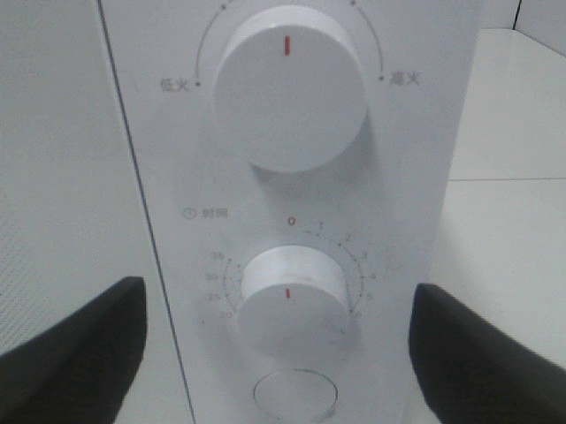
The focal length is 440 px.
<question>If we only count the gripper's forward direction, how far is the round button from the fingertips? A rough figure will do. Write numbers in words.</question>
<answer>forty-four millimetres</answer>
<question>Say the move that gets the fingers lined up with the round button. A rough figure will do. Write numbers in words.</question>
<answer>six millimetres right / seventy-four millimetres down</answer>
